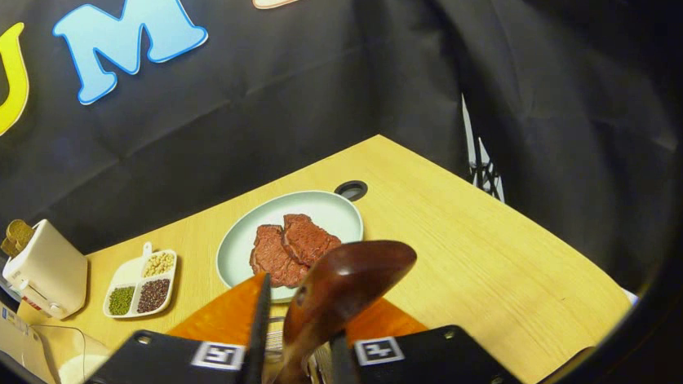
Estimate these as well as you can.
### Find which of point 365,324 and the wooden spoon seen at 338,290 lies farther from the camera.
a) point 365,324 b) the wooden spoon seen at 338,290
a) point 365,324

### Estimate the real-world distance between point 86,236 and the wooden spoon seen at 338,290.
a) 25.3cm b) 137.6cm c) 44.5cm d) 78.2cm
d) 78.2cm

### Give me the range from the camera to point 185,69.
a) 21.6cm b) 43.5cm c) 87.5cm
b) 43.5cm

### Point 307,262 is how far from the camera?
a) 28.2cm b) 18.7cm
a) 28.2cm

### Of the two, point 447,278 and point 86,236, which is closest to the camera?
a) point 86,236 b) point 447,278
b) point 447,278

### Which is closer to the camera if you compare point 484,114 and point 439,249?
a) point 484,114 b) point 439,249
b) point 439,249

